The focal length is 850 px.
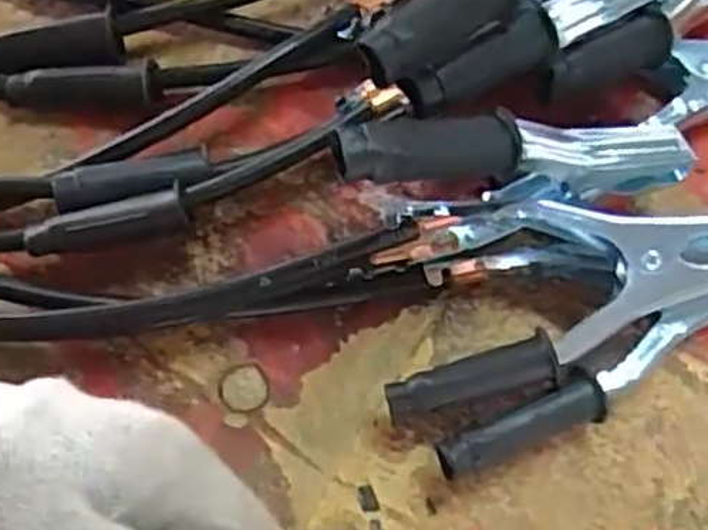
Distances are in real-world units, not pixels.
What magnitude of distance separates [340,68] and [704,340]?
0.621 ft

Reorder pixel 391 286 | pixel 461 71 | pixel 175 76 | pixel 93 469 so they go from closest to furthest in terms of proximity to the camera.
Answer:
pixel 93 469 < pixel 461 71 < pixel 391 286 < pixel 175 76

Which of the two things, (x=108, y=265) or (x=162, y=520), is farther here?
(x=108, y=265)

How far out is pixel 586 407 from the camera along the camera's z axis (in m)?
0.305

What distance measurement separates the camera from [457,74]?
294mm

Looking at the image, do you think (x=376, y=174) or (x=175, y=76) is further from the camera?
(x=175, y=76)

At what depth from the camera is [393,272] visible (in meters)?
0.329

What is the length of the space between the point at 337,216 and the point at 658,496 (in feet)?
0.538

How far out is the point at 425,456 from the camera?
1.031 ft

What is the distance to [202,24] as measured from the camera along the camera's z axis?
379 mm

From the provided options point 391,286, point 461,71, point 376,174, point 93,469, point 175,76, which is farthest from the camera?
point 175,76

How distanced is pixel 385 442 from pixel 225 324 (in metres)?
0.077

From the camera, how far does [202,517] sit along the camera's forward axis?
0.718 ft

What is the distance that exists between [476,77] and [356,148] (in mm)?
62

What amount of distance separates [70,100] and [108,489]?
0.205m

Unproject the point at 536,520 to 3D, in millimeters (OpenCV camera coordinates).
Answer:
(66, 92, 309)

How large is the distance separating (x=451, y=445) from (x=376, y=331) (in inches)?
2.34

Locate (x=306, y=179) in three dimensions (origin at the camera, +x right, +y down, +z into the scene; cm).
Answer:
(-2.0, -3.6, 35.8)

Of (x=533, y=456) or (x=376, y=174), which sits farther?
(x=533, y=456)

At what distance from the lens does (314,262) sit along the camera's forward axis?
1.011 ft

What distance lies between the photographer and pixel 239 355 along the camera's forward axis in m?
0.328

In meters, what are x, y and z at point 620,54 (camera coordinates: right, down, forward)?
(0.106, -0.084, 0.339)

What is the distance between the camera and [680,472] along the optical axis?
0.316 m
